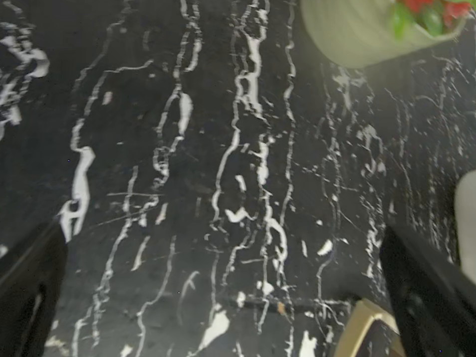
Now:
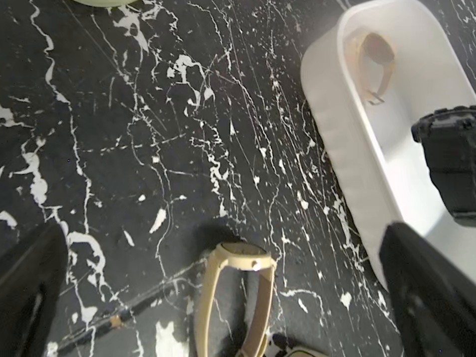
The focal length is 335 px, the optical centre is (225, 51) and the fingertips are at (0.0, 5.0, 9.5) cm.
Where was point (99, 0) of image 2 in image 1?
[334, 56]
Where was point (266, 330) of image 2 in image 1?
out of view
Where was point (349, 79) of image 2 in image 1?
out of view
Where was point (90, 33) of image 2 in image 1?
[319, 77]
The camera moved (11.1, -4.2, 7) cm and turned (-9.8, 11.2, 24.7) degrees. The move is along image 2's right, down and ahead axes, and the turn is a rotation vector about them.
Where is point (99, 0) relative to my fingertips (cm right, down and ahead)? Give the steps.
Same point in image 1: (334, 56)
Lens distortion: small
With the camera's turn undone = (334, 56) rotated by (9.8, -11.2, -24.7) degrees = (249, -31)
Disparity in x = 249 - 99 = 150 px
Pixels from centre = 249 - 225 = 24 px
Depth = (focal length · move right - pixels from centre · move ahead) / disparity = (335 · 11.1 - 24 · 7) / 150 = (3718.5 - 168) / 150 = 3550.5 / 150 = 23.7 cm
Right of the camera ≈ -8.9 cm
Down from the camera ≈ -3.4 cm
From the fingertips = (right, down, depth) - fingertips = (-8.9, -3.4, 23.7) - (0.0, 5.0, 9.5) = (-8.9, -8.4, 14.2) cm
Would the fingertips close on that exact spot? no
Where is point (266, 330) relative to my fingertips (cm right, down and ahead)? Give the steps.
Same point in image 1: out of view, so can't triangulate
Depth ≈ 20.8 cm
Right of the camera ≈ 2.6 cm
Down from the camera ≈ 16.3 cm
From the fingertips = (right, down, depth) - fingertips = (2.6, 16.3, 20.8) - (0.0, 5.0, 9.5) = (2.6, 11.3, 11.3) cm
Would the fingertips close on that exact spot? no
